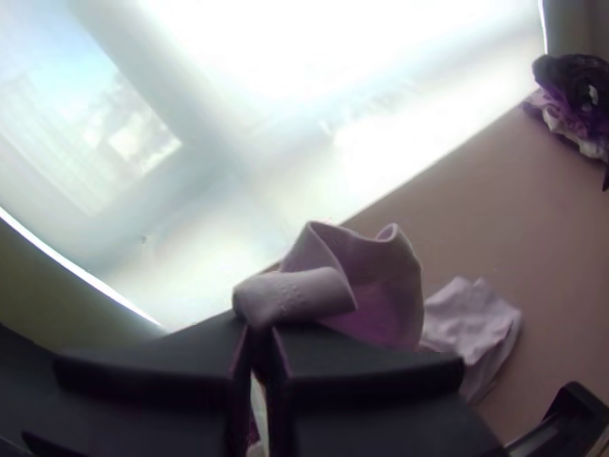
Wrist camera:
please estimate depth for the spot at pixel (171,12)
39.7 cm.
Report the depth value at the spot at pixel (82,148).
48.6 cm.
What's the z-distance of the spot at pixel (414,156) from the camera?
71.5 cm.
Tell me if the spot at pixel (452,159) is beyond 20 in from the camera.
Yes.
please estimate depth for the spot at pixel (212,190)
67.7 cm.
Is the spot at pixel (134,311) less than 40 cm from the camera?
No.
